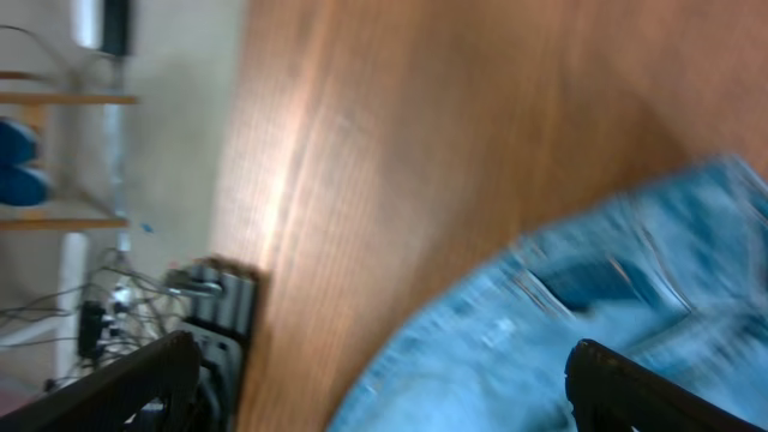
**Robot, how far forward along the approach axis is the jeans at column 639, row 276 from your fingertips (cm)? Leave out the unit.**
15.5

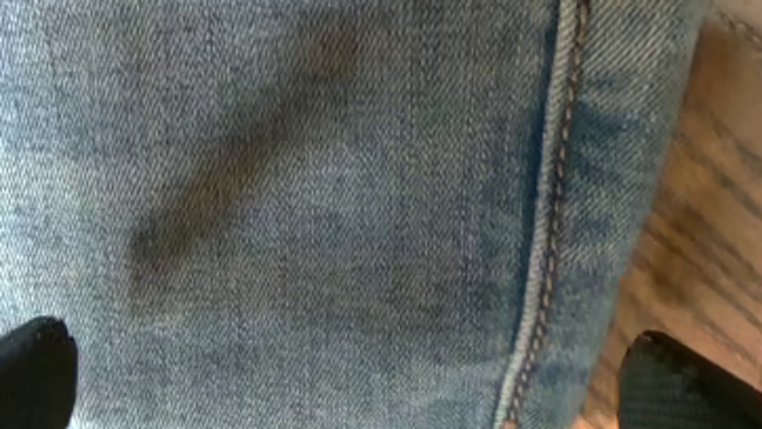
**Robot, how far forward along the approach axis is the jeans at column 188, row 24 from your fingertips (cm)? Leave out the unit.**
1.9

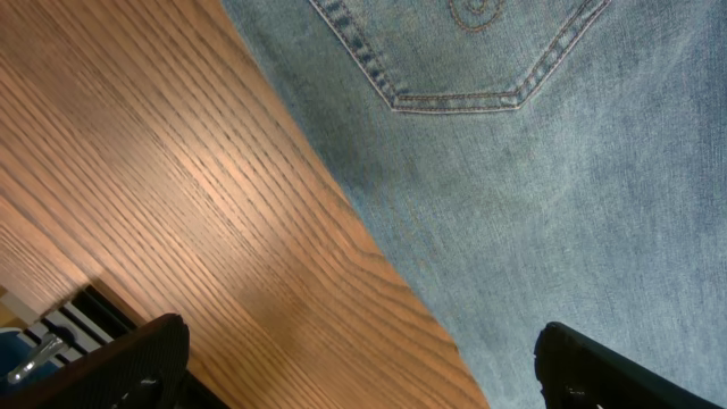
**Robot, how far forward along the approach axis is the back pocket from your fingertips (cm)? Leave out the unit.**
13.3

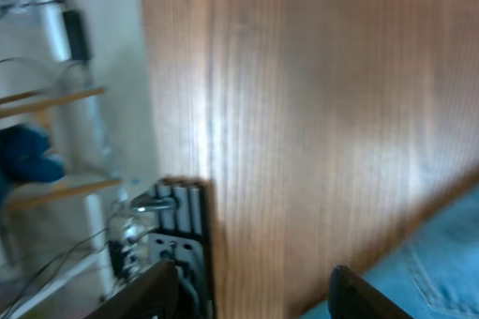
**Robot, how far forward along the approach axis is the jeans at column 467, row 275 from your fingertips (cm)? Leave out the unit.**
10.2

